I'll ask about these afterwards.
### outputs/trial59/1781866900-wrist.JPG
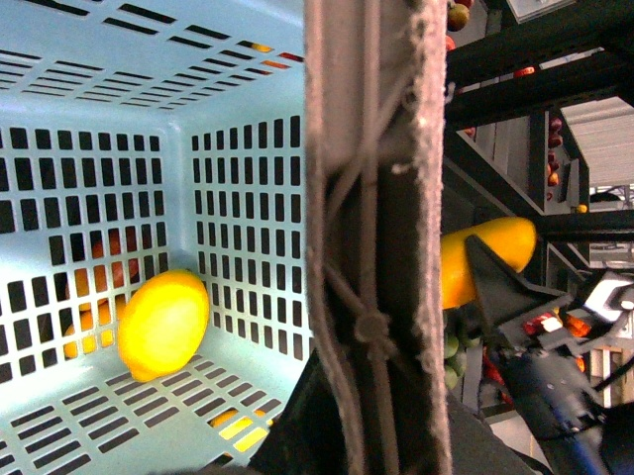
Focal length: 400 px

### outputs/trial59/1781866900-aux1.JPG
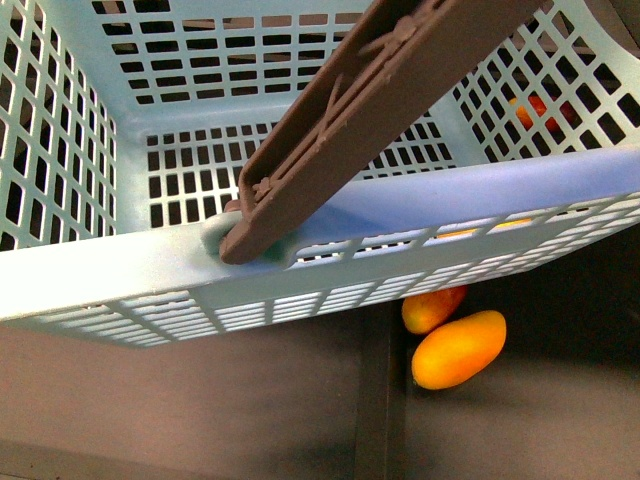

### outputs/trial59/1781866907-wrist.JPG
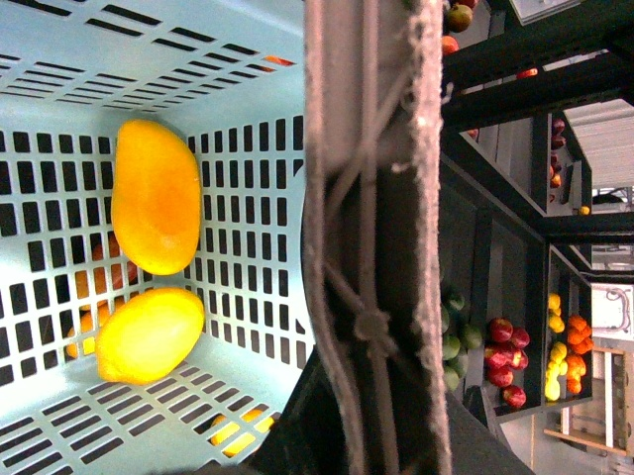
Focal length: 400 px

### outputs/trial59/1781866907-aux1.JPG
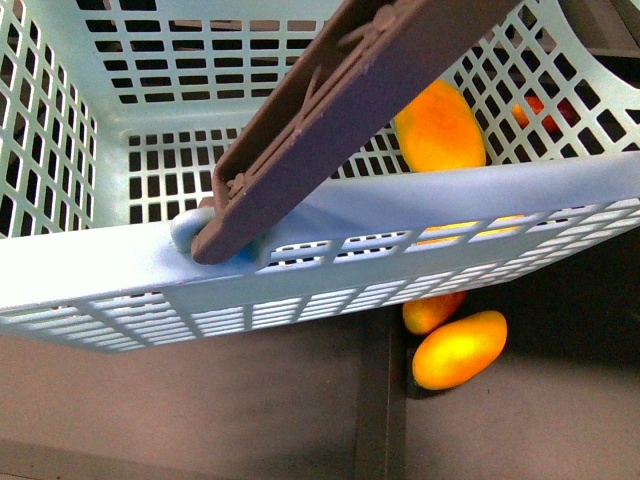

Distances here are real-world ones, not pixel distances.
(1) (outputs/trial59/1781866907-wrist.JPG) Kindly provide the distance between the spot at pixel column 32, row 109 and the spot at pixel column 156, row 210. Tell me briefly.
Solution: About 8.3 cm, straight-line.
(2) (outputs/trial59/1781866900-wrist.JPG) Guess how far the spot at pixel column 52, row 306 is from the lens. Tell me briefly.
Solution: Looks like 27.7 cm.
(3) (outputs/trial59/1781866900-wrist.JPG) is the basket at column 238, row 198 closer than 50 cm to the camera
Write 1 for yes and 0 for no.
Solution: 1
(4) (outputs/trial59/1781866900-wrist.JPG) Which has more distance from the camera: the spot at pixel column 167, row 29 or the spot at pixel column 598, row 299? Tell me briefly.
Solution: The spot at pixel column 598, row 299, by depth.
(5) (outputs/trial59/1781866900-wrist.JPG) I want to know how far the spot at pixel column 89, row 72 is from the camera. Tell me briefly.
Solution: I'd estimate 20.7 cm.
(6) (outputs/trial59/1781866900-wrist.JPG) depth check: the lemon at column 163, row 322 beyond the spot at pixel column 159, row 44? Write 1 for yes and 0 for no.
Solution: 1
